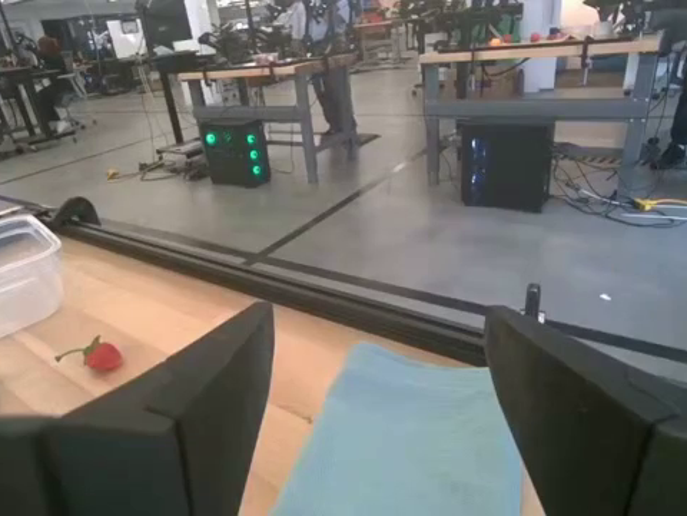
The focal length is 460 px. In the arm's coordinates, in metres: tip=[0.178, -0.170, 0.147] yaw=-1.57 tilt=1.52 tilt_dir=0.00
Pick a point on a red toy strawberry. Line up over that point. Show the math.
Red toy strawberry: pixel (102, 356)
Going straight down, the gripper lands: below the image
Offset right in the image ≈ -0.218 m
Offset up in the image ≈ 0.214 m
Image right, in the arm's axes = (cos(yaw), sin(yaw)) = (cos(-1.57), sin(-1.57)) = (0.001, -1.000)
Image up, in the arm's axes = (-sin(yaw), cos(yaw)) = (1.000, 0.001)
Move = offset right * image right + offset up * image up = -0.218 * (0.001, -1.000) + 0.214 * (1.000, 0.001) = (0.214, 0.218) m
Goal = tip + move = (0.178, -0.170) + (0.214, 0.218) = (0.392, 0.048) m
Distance to move = sqrt(0.214^2 + 0.218^2) = 0.305 m
Lined up before moving (within 0.02 m)? 0.305 >= 0.02, so no
